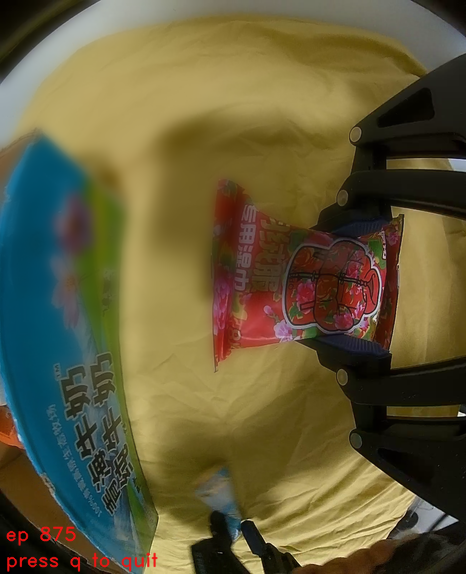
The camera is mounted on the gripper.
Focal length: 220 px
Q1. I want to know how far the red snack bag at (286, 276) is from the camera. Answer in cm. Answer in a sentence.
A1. The camera's distance to the red snack bag at (286, 276) comes out to 8.5cm.

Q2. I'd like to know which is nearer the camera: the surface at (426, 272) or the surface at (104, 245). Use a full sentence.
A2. Of the two, the surface at (426, 272) and the surface at (104, 245), the one nearest the camera is the surface at (104, 245).

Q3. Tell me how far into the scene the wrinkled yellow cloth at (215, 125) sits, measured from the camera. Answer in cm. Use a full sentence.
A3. The wrinkled yellow cloth at (215, 125) appears at a camera distance of 14.3cm.

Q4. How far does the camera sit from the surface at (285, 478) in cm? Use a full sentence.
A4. In this image, the depth of the surface at (285, 478) is roughly 13.6cm.

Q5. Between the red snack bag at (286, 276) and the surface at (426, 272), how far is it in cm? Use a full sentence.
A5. The Euclidean distance from the surface at (426, 272) to the red snack bag at (286, 276) measures 17.0cm.

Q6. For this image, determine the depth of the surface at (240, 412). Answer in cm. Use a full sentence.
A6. Relative to the camera, the surface at (240, 412) sits at a depth of 13.8cm.

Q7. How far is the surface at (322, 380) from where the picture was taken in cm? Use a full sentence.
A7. The range from the camera to the surface at (322, 380) is 14.1cm.

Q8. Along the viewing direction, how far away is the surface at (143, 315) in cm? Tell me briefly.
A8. The scene depth at the surface at (143, 315) is 13.8cm.

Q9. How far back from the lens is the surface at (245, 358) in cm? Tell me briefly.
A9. The surface at (245, 358) appears at a camera distance of 14.0cm.

